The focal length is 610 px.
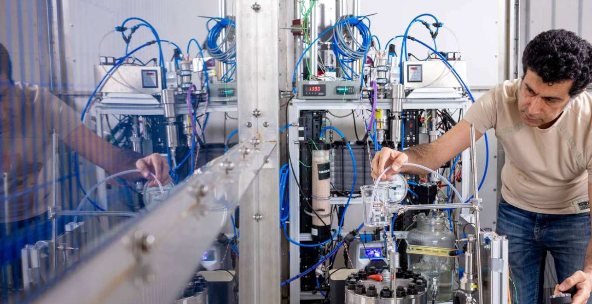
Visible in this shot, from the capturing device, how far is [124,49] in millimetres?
500

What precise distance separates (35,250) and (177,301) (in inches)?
16.3

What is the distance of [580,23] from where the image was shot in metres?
3.25

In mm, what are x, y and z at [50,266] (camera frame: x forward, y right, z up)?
(318, -126, -59)

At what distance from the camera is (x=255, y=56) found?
159 cm

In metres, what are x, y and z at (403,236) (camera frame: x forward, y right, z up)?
(2.96, 0.53, -0.41)

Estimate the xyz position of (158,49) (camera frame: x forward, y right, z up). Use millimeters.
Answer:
(636, -141, 105)

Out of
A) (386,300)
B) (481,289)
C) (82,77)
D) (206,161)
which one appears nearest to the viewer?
(82,77)

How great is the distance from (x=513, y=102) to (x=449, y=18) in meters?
1.66

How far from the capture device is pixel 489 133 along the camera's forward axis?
3823mm

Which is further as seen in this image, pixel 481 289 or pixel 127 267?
pixel 481 289

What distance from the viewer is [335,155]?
3067 millimetres

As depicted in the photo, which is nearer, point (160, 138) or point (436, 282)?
point (160, 138)

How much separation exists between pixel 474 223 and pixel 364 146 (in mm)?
1355

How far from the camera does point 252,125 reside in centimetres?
159

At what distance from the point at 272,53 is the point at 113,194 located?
1190mm

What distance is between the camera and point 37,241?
0.30 m

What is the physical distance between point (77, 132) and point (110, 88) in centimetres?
10

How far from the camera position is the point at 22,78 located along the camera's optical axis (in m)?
0.29

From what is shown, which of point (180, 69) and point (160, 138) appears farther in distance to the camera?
point (180, 69)

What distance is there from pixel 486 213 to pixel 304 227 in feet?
4.23

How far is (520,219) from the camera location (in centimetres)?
229

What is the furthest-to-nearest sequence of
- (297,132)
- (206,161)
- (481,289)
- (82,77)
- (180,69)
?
(297,132) → (481,289) → (206,161) → (180,69) → (82,77)
